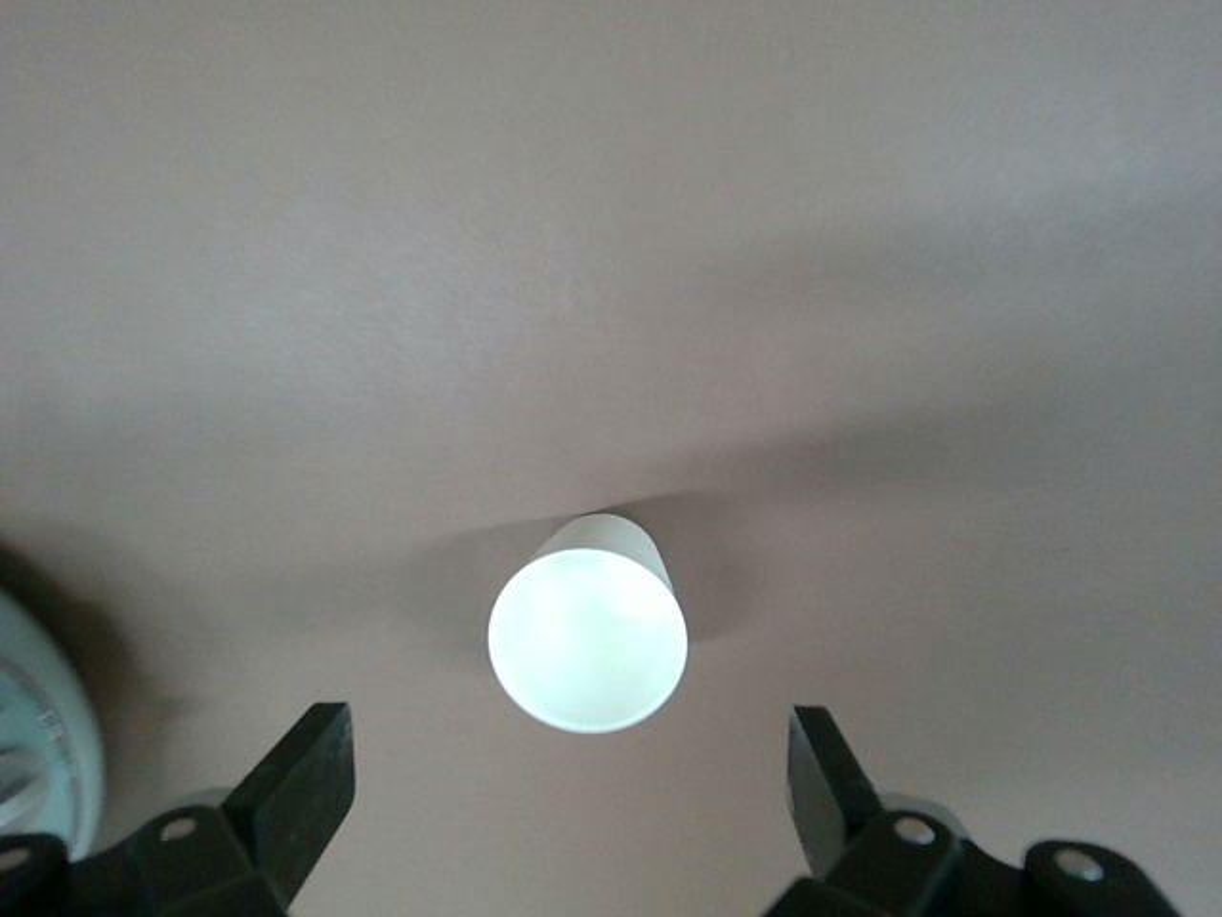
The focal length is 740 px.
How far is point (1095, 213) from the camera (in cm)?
31.7
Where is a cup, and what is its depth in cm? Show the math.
Position in the image: (589, 640)
Opposite edges: (528, 565), (664, 702)
Size in pixels = √((664 - 528)² + (702 - 565)²) = 193 px
True size ≈ 7.6 cm
Depth = focal length · true size / size in pixels = 740 · 7.6 / 193 = 29.1 cm
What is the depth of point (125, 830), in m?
0.412
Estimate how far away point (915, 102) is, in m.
0.310
